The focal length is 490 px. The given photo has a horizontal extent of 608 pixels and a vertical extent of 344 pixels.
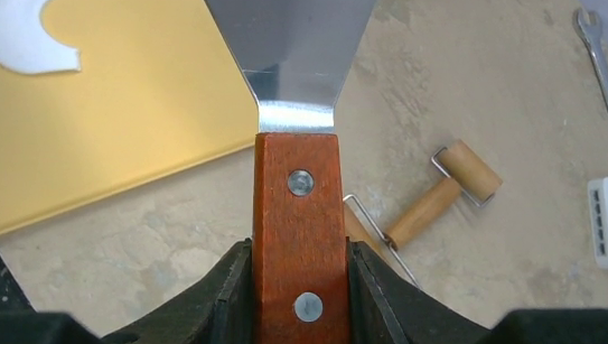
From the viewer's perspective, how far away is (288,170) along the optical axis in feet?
0.413

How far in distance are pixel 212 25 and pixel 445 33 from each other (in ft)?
0.853

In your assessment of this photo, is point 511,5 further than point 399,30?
Yes

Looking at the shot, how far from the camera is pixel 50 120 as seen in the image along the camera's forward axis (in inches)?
15.00

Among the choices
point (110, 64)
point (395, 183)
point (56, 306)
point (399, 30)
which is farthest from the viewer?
point (399, 30)

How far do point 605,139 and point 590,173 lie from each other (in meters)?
0.054

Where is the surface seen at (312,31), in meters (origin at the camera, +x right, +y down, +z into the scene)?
(0.003, -0.045, 0.154)

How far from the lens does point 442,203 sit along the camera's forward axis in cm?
45.8

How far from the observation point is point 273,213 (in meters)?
0.121

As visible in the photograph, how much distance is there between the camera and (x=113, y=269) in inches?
15.01

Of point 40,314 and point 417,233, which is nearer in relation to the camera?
point 40,314

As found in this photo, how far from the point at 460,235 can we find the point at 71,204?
0.360 metres

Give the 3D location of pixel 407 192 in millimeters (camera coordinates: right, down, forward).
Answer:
(102, 19, 481)

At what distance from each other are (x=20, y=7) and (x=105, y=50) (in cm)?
7.2

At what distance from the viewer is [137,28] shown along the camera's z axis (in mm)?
417

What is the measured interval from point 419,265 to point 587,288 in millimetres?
217

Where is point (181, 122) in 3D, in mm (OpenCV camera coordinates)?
(-104, -42, 416)

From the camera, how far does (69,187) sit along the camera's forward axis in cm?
37.7

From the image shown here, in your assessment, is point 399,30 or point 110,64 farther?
point 399,30

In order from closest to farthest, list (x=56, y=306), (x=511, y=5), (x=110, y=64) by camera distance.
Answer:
(x=56, y=306)
(x=110, y=64)
(x=511, y=5)

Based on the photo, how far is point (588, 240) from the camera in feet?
1.809

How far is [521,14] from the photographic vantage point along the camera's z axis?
0.581m

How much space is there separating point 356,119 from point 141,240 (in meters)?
0.227
